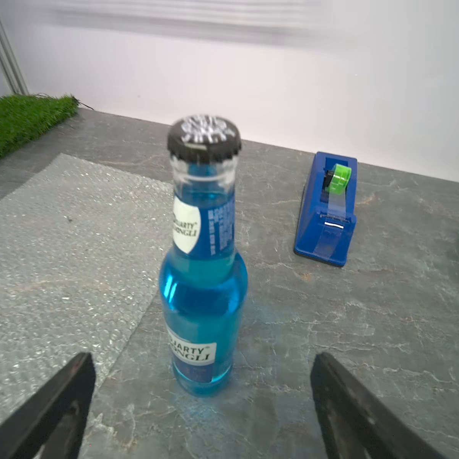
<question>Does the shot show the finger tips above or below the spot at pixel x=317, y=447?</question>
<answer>Above.</answer>
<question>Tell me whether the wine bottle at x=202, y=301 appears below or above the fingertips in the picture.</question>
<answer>Above.</answer>
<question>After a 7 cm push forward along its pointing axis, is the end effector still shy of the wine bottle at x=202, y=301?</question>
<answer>No.</answer>
